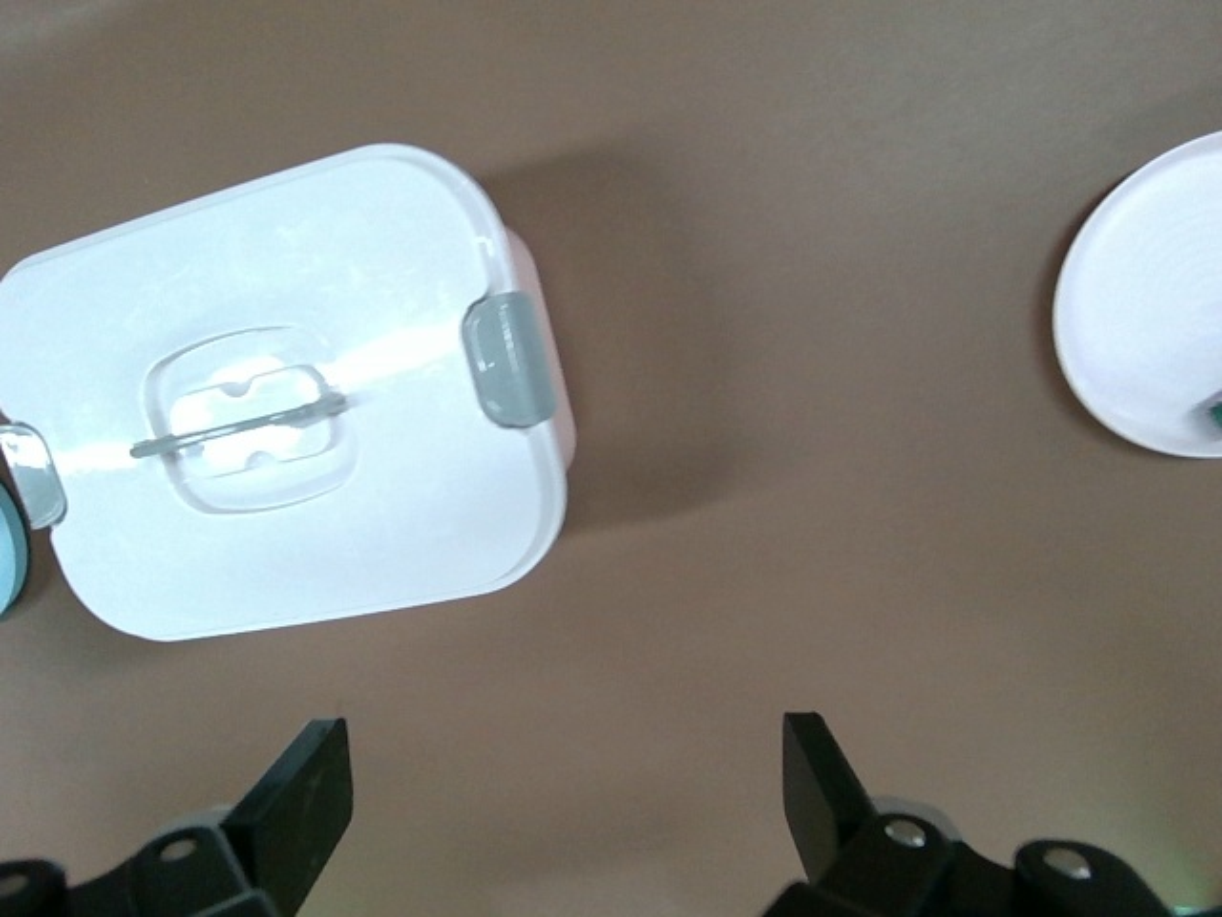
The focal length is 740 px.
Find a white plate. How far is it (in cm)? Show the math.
Position in the image: (1146, 323)
Opposite edges: (1137, 170), (1137, 444)
Size in the image = 444 − 170 = 274 px
Real size ≈ 15.9 cm
Depth = focal length × real size ÷ size in the image = 740 × 15.9 ÷ 274 = 42.9 cm
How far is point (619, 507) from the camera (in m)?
0.54
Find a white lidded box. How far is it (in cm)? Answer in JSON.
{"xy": [285, 459], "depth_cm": 41.0}
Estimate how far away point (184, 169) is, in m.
0.55
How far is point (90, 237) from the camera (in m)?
0.41
